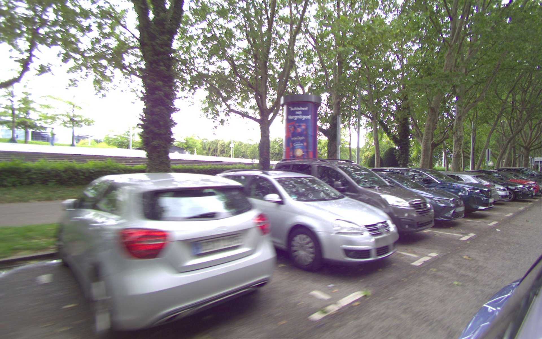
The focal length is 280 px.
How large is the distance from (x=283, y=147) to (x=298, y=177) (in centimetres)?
555

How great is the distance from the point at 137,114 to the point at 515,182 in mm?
18673

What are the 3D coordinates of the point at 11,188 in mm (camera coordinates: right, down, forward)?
(-9727, 810, 10658)

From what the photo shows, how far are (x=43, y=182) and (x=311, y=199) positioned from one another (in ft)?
44.1

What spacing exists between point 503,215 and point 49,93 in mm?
38088

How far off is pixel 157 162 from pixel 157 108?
2.46 m

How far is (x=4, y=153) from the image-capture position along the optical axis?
61.3 ft

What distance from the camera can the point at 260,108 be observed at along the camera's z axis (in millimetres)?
17450

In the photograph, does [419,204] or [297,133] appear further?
[297,133]

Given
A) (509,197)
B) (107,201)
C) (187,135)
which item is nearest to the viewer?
(107,201)

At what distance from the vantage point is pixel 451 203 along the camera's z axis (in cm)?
720

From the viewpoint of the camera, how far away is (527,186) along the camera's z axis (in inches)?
533

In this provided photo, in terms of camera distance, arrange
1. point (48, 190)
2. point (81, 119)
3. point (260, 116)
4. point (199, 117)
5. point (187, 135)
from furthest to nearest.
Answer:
point (187, 135), point (81, 119), point (199, 117), point (260, 116), point (48, 190)

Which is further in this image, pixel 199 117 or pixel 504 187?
pixel 199 117

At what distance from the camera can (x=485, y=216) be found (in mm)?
8939

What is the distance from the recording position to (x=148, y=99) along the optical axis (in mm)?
13193

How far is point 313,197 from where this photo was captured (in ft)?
16.8

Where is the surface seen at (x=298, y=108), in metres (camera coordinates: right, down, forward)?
(1.15, -2.09, 10.52)

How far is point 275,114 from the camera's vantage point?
18327mm

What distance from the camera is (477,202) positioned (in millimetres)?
8670

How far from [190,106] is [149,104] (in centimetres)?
1064

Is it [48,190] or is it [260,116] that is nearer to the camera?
[48,190]

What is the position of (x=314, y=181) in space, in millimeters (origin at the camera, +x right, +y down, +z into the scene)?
(999, 299, 5881)
